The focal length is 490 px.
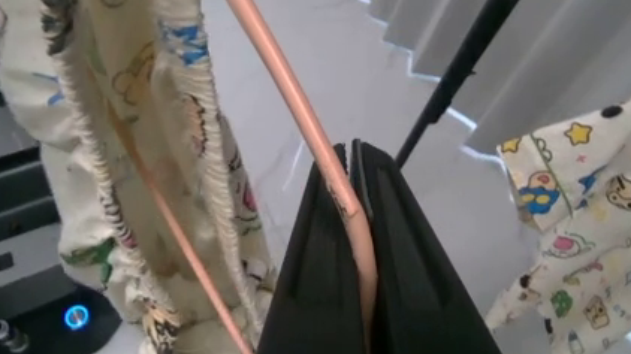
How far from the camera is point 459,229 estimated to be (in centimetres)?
139.9

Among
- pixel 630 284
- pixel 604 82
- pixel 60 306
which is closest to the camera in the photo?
pixel 60 306

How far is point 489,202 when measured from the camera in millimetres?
1492

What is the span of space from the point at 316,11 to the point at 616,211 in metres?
1.471

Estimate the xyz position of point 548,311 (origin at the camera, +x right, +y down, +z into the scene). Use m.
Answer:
(0.394, 0.228, 0.820)

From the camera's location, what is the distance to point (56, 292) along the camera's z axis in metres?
0.333

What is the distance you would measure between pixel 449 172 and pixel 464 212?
0.488 feet

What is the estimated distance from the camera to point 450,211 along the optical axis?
4.712 ft

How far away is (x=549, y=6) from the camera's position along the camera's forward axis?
4.269ft

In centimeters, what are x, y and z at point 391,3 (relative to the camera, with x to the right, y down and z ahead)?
(28.1, -64.7, 178.6)

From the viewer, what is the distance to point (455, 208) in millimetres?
1448

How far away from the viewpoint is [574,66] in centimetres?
129.3

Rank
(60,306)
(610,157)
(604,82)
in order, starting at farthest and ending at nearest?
1. (604,82)
2. (610,157)
3. (60,306)

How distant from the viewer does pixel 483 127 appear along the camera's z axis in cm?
156.8

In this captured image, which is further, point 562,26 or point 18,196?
point 562,26

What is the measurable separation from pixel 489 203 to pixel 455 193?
0.113m

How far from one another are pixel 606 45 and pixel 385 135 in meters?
0.646

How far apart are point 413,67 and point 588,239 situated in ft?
4.038

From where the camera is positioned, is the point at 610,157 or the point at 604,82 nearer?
the point at 610,157

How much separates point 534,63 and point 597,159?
994mm

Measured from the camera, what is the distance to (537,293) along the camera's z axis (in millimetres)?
714

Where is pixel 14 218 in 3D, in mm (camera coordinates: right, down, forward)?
(-224, 31, 353)

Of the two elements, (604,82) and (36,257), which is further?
(604,82)
